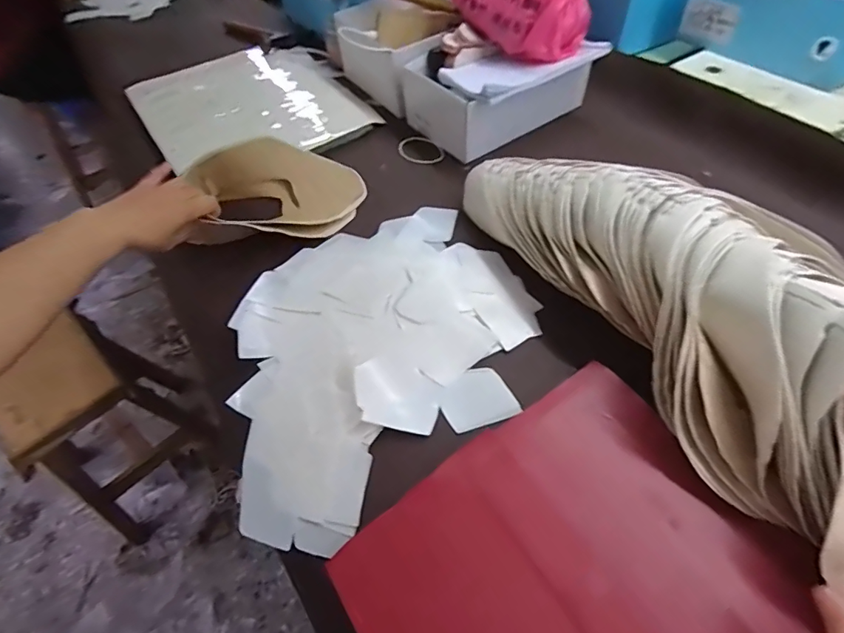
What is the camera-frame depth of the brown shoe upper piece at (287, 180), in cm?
61.7
